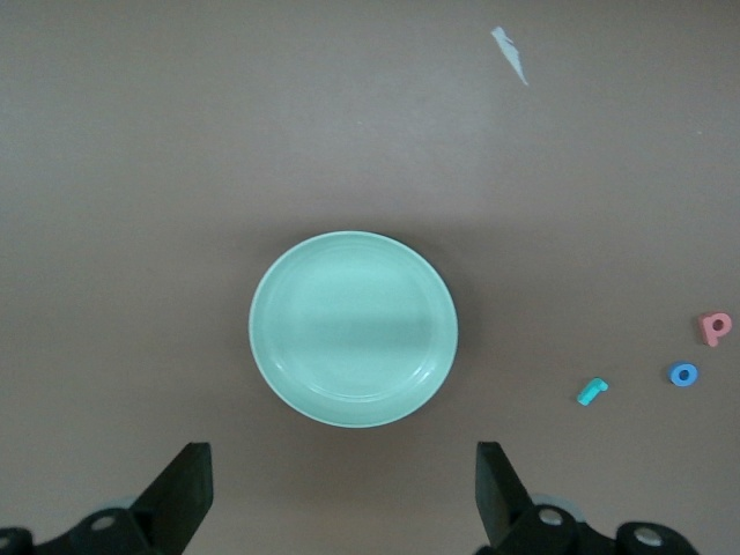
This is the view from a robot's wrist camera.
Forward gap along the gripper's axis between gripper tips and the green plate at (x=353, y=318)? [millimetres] 281 mm or so.
